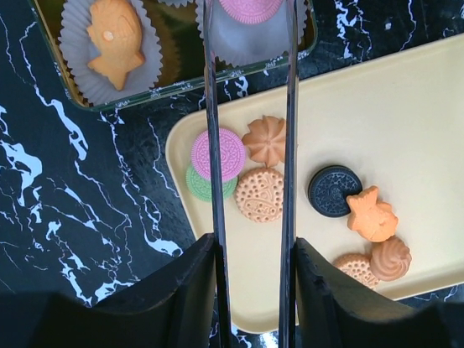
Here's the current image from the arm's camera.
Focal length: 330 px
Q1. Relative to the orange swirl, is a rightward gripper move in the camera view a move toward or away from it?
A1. toward

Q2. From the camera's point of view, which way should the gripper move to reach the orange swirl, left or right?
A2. right

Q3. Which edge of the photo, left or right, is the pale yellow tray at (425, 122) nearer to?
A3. right

